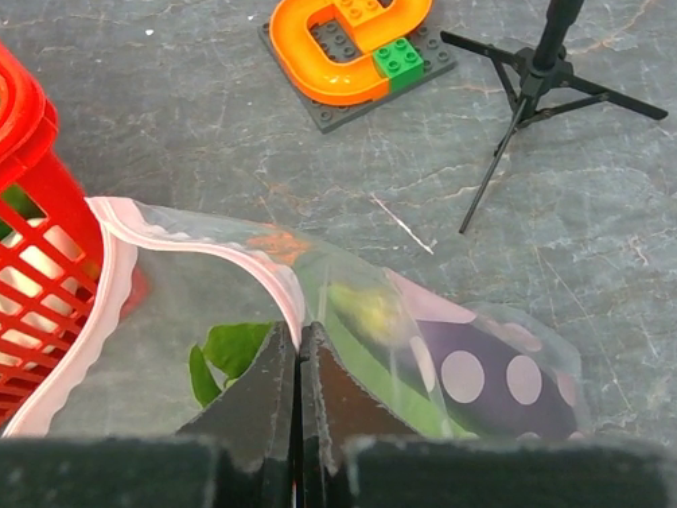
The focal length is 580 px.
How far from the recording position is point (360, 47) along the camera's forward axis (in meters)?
0.49

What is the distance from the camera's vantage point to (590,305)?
418 millimetres

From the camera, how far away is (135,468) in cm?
3.3

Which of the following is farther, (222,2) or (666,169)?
(222,2)

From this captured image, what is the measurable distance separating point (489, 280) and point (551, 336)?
57 millimetres

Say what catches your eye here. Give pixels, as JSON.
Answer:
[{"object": "pinkish zipper", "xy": [90, 333]}, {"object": "zip-top bag", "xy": [491, 379]}]

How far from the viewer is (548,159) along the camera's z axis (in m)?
0.46

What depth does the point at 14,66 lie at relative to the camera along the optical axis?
22.4 centimetres

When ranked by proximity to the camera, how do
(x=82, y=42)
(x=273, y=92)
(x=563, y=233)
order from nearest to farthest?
(x=563, y=233), (x=273, y=92), (x=82, y=42)

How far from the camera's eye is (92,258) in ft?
1.09

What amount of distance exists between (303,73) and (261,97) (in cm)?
4.6

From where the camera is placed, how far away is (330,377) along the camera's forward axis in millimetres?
103

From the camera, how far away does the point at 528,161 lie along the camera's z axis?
46.4 cm

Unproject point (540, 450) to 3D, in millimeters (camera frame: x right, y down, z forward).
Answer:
(12, 12, 34)

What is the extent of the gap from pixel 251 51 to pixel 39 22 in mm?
224

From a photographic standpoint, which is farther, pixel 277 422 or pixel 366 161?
pixel 366 161

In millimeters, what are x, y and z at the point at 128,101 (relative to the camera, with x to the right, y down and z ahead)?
(-190, -137, 517)

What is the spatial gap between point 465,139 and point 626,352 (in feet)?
0.65
